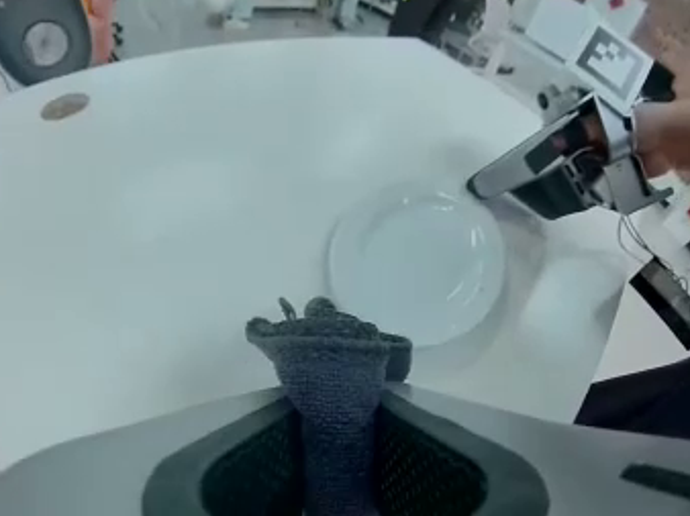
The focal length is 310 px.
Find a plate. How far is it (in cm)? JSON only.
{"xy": [419, 296], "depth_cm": 21.2}
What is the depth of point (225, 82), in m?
0.369
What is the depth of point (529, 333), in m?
0.222
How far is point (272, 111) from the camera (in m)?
0.348
